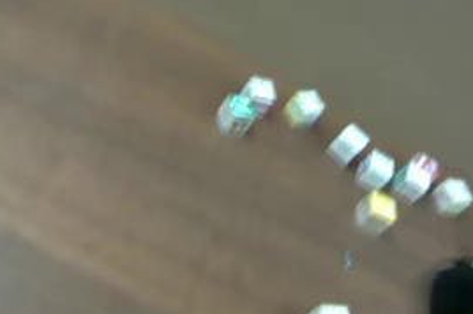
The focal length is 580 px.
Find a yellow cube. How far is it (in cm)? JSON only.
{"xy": [376, 210], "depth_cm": 62.3}
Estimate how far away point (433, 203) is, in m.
0.70
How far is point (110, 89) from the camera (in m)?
0.63
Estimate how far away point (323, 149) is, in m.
0.70
